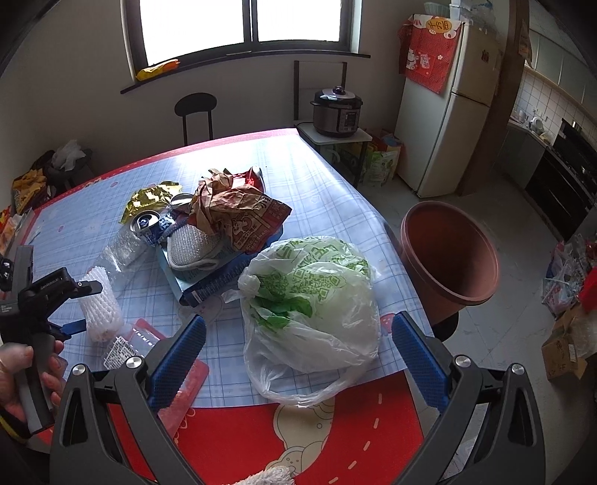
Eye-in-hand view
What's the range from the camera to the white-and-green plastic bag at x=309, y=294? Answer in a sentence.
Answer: In this image, the depth of the white-and-green plastic bag at x=309, y=294 is roughly 248 mm.
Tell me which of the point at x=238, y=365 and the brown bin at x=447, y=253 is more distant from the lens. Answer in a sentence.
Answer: Between the point at x=238, y=365 and the brown bin at x=447, y=253, the object deeper in the scene is the brown bin at x=447, y=253.
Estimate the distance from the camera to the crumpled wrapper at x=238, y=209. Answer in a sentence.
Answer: From the viewpoint of this photo, the crumpled wrapper at x=238, y=209 is 269 mm away.
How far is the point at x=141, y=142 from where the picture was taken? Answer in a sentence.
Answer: The distance between the lens and the point at x=141, y=142 is 1084 mm.
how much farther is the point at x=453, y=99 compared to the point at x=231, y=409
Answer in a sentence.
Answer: Along the optical axis, the point at x=453, y=99 lies beyond the point at x=231, y=409 by 678 mm.
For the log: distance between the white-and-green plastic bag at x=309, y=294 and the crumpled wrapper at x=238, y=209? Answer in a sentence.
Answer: The white-and-green plastic bag at x=309, y=294 and the crumpled wrapper at x=238, y=209 are 131 mm apart.
